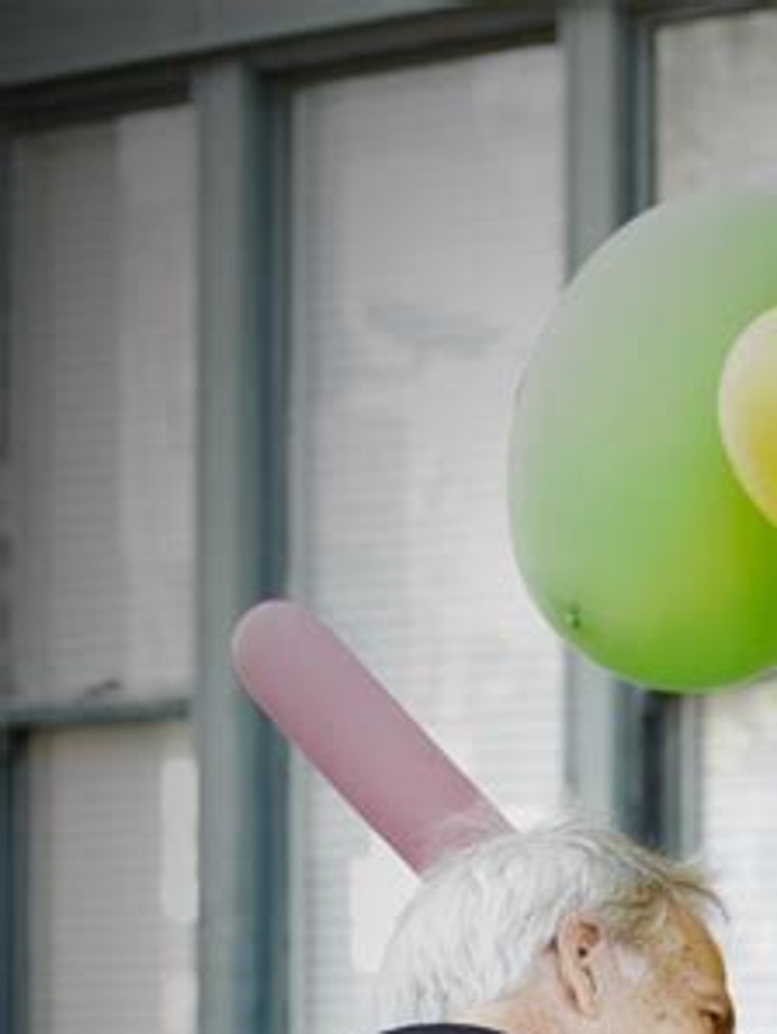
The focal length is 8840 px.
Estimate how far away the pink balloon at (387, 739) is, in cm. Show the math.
Edge pixels: (244, 615), (461, 850)
True size ≈ 21.7 cm
Apparent size = sqrt((461 - 244)^2 + (850 - 615)^2) = 320 px
Depth = focal length * true size / apparent size = 8840 * 21.7 / 320 = 599.5 cm
